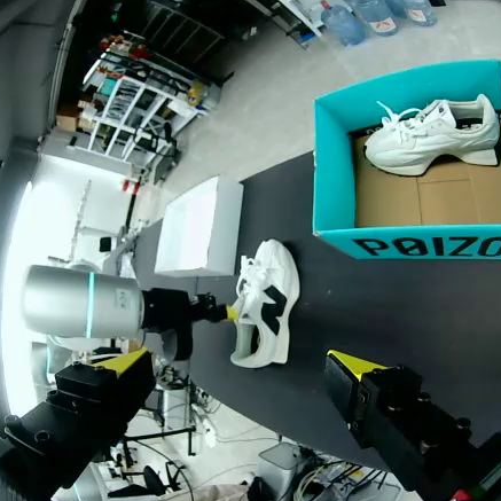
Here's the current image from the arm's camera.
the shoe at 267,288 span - 28 cm
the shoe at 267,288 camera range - 51 cm
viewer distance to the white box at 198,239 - 88 cm
